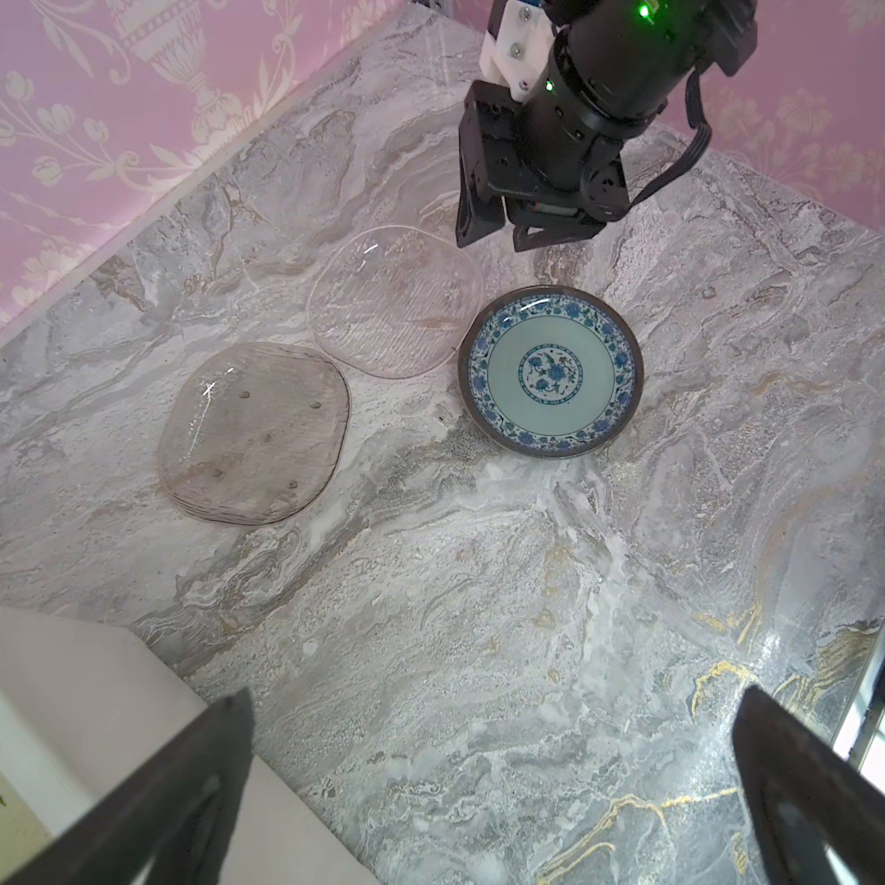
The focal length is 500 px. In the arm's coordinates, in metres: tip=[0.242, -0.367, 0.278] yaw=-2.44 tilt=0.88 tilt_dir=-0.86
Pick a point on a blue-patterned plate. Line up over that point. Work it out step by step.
Blue-patterned plate: at (549, 355)
Spot straight below the gripper: (494, 683)
Offset right in the image ≈ 0.050 m
Offset up in the image ≈ 0.238 m
Image right, in the arm's axes = (cos(yaw), sin(yaw)) = (cos(-2.44), sin(-2.44)) = (-0.764, -0.645)
Image up, in the arm's axes = (-sin(yaw), cos(yaw)) = (0.645, -0.764)
Move = offset right × image right + offset up × image up = 0.050 × (-0.764, -0.645) + 0.238 × (0.645, -0.764) = (0.115, -0.214) m
Target = tip + move = (0.242, -0.367) + (0.115, -0.214) = (0.357, -0.581) m
Length of the move = √(0.115² + (-0.214)²) = 0.243 m
Lined up before moving (within 0.02 m)? 0.243 ≥ 0.02, so no
